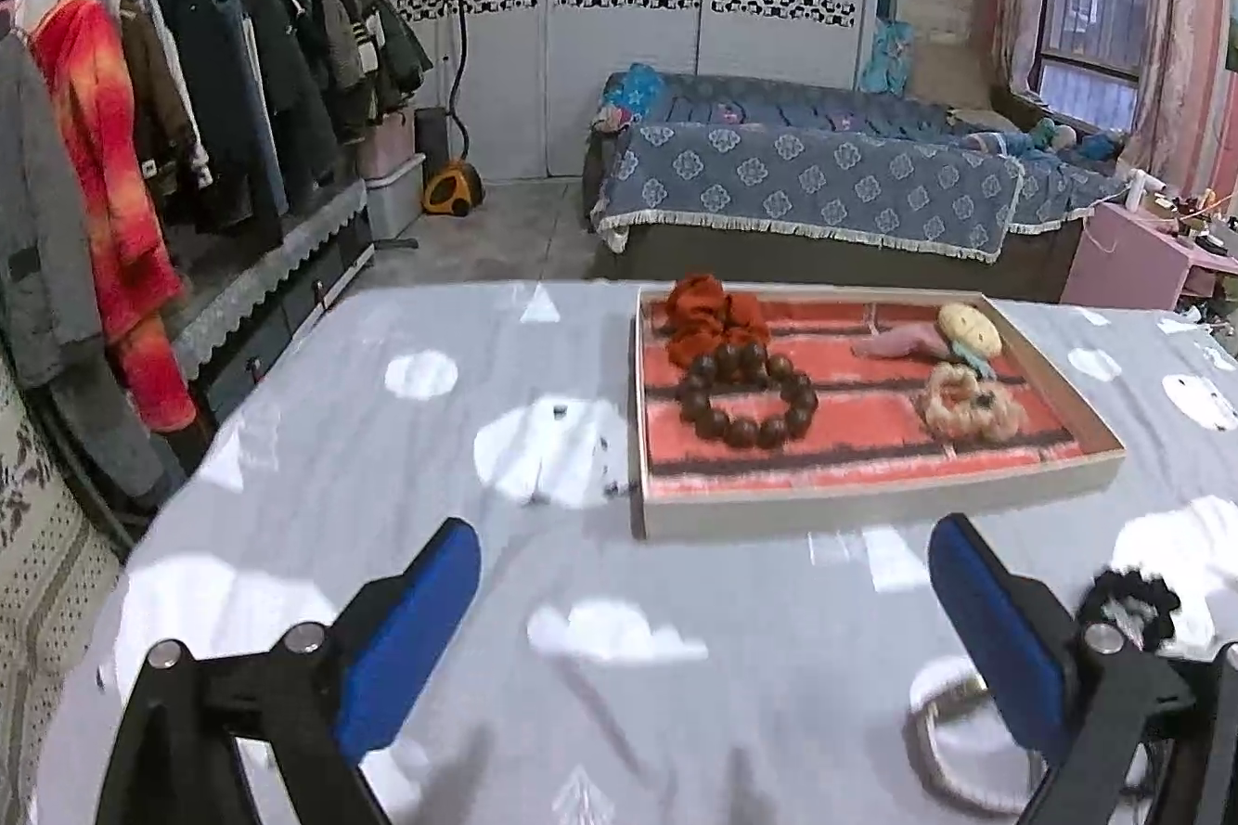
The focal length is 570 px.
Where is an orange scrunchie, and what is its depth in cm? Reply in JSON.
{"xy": [707, 316], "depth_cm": 43.9}
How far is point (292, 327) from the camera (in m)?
1.648
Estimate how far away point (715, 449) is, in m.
0.364
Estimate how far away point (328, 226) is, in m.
1.884
